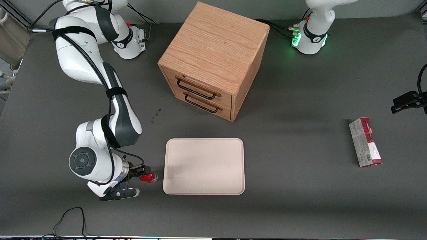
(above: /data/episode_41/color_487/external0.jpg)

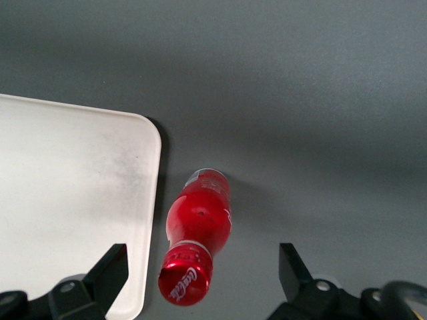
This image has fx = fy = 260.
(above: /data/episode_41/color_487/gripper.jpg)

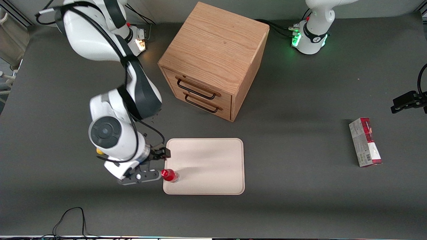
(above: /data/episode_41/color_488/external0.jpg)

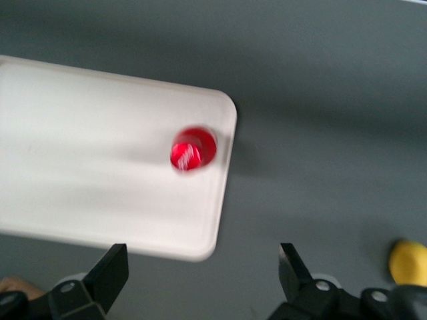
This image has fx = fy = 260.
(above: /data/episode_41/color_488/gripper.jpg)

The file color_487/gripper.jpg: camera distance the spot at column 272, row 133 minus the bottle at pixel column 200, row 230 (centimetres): 13.9
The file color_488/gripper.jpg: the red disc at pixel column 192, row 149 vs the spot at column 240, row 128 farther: spot at column 240, row 128
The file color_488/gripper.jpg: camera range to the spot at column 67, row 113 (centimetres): 39.0
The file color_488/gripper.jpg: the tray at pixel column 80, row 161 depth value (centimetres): 40.0
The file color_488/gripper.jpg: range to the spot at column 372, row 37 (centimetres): 38.2
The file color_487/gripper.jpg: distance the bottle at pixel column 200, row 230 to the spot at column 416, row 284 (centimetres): 30.9
